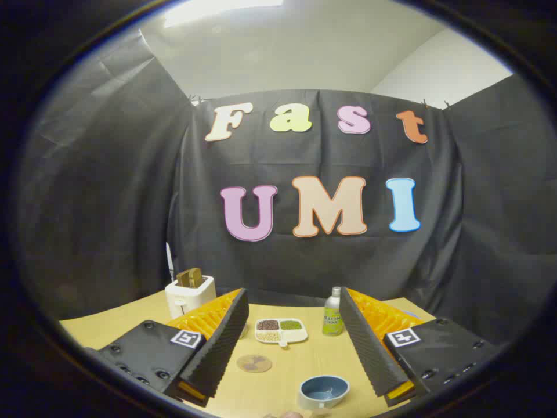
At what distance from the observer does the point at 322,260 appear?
2.640 feet

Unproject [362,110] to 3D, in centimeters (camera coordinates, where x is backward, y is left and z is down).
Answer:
(-92.3, -48.7, -70.1)

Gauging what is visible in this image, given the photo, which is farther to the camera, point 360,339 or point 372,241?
point 372,241

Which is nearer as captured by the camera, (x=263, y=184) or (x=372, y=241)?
(x=372, y=241)

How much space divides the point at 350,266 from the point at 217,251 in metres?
0.648

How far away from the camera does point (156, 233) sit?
79.4 centimetres

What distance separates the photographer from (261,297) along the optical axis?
83.4 centimetres

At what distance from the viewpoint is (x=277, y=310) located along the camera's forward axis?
62.4cm

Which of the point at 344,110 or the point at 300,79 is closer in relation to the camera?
the point at 344,110

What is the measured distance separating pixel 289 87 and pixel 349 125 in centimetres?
121.6

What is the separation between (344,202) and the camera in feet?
2.730

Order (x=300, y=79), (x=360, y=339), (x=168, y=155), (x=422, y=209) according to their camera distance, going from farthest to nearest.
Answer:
1. (x=300, y=79)
2. (x=168, y=155)
3. (x=422, y=209)
4. (x=360, y=339)

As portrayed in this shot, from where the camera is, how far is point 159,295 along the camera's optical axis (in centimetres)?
67.3

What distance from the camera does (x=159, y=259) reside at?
2.586ft

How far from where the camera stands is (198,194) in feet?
3.103

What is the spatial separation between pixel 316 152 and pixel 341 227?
436mm

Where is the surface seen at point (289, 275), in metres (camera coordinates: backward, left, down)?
(-0.822, -0.044, 0.348)

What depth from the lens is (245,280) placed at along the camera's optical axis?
85.7 centimetres

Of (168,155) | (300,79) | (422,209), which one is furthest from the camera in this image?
(300,79)

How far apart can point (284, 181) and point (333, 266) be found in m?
0.507

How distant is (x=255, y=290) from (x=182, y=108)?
4.312ft

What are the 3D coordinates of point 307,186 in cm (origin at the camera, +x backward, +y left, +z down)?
(-87.2, -13.2, -12.3)

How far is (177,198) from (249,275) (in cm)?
60.7
